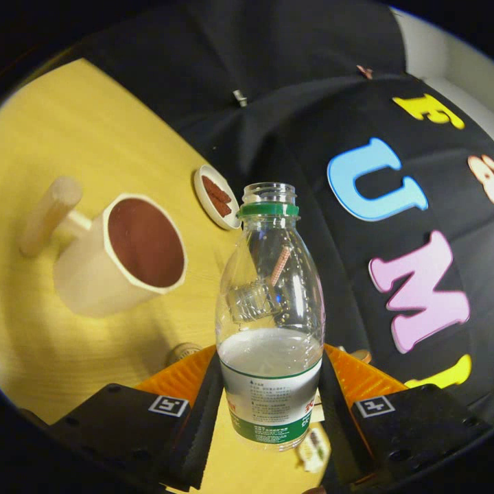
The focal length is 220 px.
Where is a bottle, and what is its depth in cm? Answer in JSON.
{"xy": [269, 300], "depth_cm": 9.8}
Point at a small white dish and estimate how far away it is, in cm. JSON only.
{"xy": [217, 218], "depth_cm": 51.5}
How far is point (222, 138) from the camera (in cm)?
87.3
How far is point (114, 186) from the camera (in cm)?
26.2
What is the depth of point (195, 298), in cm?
32.3
